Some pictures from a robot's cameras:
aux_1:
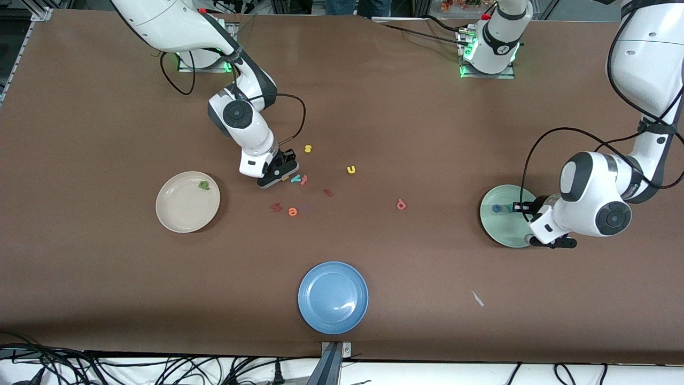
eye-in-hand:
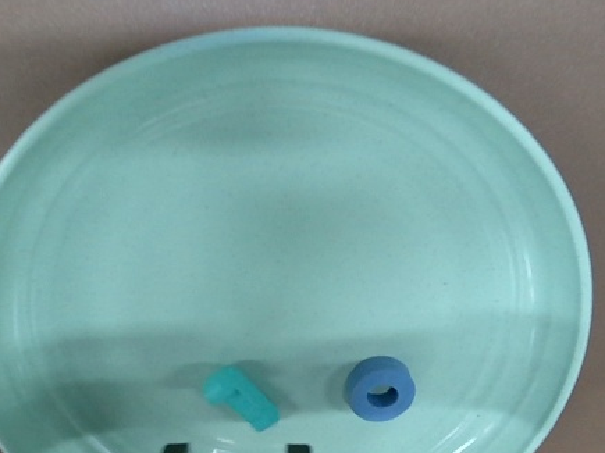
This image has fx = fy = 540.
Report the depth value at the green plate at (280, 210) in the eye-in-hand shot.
17.2 cm
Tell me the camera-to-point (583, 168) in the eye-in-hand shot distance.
18.2 cm
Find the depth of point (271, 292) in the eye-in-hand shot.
18.2 cm
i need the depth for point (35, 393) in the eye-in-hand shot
17.4 cm
